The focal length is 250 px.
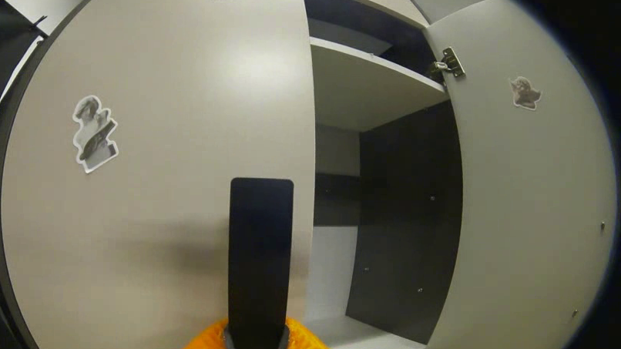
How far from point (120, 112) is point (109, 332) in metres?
0.18

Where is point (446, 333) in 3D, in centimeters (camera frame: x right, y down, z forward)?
(20.6, 22.9, 23.4)

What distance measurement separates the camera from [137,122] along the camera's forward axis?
130mm

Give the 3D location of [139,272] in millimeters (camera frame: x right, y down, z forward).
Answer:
(-107, 68, 116)

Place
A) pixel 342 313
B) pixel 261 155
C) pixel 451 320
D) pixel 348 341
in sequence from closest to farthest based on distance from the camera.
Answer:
pixel 261 155 < pixel 451 320 < pixel 348 341 < pixel 342 313

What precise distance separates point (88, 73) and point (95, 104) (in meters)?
0.04

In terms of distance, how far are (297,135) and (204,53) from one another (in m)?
0.10

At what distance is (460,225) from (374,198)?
8.26 inches

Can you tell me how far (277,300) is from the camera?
4.27 inches

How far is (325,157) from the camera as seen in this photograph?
511 mm

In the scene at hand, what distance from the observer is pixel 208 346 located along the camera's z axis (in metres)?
0.08

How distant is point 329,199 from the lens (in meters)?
0.50

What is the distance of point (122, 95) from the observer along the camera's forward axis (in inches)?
4.97

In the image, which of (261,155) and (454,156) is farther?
(454,156)

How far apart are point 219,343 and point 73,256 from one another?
12.0cm

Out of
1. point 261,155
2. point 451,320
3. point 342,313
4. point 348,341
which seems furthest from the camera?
point 342,313

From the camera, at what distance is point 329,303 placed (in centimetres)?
47.7

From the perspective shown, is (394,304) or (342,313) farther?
(342,313)

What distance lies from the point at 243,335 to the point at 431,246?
1.039 feet

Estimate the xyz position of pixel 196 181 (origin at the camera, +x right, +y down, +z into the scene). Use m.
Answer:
(-0.070, 0.003, 0.141)

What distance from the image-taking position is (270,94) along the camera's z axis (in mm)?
169

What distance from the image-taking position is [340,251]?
0.50 m

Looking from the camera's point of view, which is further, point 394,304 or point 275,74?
point 394,304
